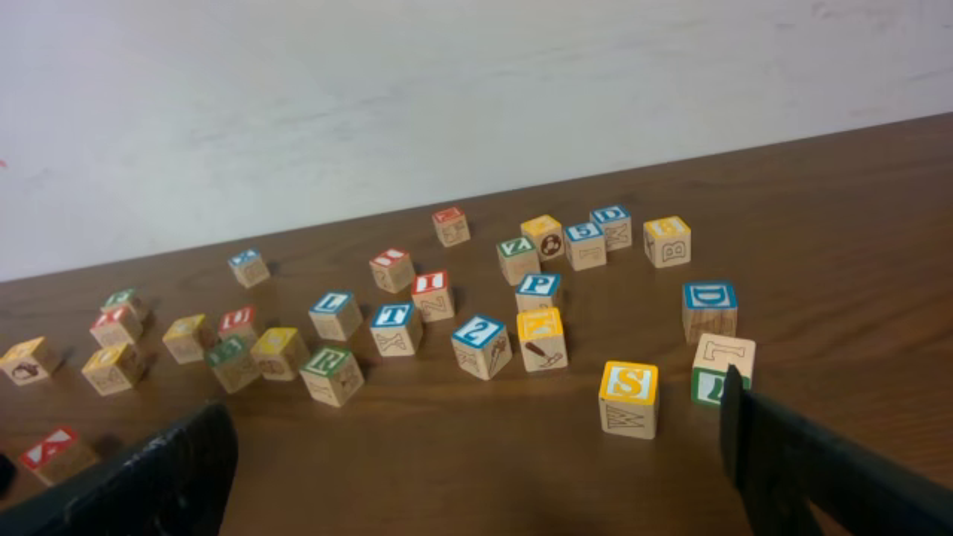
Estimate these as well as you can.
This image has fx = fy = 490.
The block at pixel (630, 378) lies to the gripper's right.
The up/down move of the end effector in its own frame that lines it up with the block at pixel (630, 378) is 10cm down.
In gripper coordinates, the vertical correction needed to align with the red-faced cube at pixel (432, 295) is 12cm down.
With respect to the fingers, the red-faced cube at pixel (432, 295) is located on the left.
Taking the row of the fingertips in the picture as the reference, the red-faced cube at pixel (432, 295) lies above it.
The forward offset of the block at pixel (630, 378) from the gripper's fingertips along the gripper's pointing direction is 15cm.
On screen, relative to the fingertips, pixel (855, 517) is lower.
